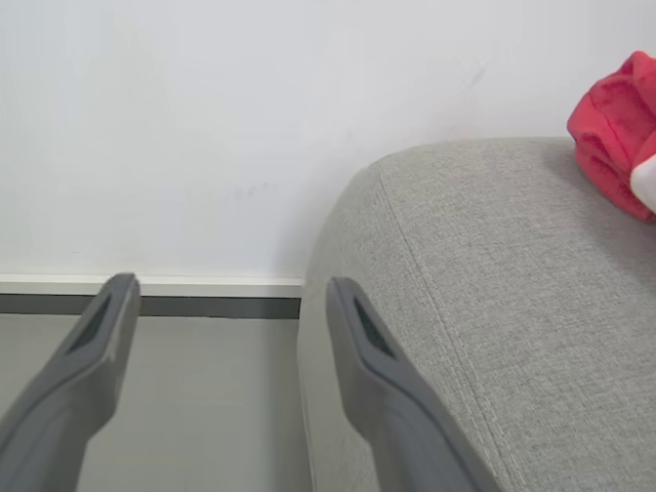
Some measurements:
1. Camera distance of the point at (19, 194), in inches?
Around 20.1 inches
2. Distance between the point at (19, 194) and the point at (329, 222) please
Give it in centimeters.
Around 37.8 centimeters
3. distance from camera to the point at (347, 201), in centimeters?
Around 39.5 centimeters
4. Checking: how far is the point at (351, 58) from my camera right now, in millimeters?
Around 484 millimeters
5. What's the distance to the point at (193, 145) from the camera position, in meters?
Around 0.512 meters
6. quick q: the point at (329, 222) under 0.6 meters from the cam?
Yep
